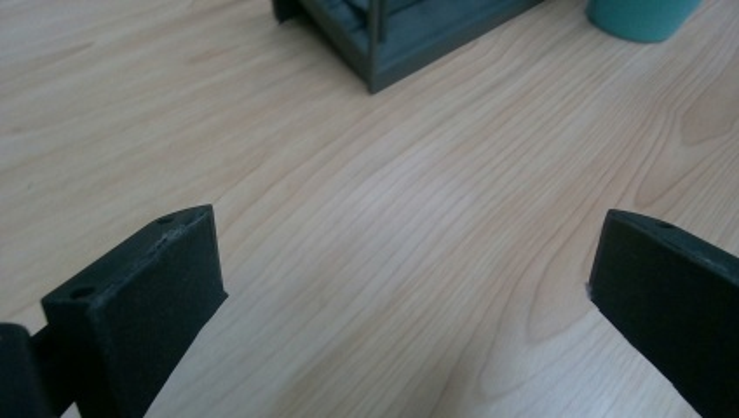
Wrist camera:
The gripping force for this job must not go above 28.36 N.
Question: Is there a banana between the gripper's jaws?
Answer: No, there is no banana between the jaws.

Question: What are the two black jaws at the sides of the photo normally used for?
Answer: They are used to grasp and hold objects.

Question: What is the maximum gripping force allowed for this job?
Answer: The maximum gripping force allowed is 28.36 N.

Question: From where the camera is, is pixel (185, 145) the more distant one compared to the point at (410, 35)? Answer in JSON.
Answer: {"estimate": false}

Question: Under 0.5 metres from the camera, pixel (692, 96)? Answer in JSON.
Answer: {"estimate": true}

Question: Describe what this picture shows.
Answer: Two black gripper jaws are open over a light wood-grain surface, with part of a dark framed object and the bottom of a teal container at the top edge.

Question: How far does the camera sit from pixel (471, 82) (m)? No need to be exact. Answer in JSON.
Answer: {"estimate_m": 0.22}

